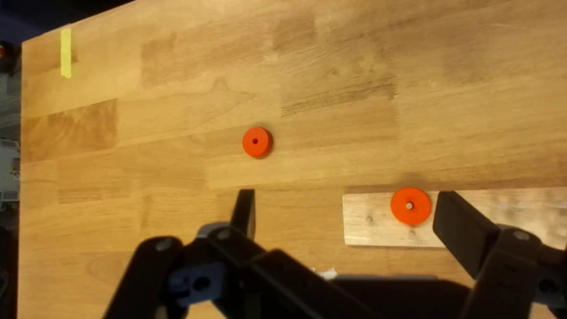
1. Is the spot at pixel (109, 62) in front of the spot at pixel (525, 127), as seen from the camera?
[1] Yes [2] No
[2] No
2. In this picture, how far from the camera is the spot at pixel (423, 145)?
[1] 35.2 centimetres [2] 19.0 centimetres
[1] 35.2 centimetres
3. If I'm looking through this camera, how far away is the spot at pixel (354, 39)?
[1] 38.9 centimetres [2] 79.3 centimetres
[1] 38.9 centimetres
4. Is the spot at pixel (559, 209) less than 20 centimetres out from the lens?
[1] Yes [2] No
[2] No
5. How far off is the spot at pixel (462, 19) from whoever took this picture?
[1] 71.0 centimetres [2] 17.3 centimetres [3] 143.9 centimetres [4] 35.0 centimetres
[4] 35.0 centimetres
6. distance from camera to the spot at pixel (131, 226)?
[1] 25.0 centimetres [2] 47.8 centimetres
[2] 47.8 centimetres
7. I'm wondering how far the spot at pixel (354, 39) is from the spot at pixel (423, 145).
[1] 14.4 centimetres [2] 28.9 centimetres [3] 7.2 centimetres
[1] 14.4 centimetres
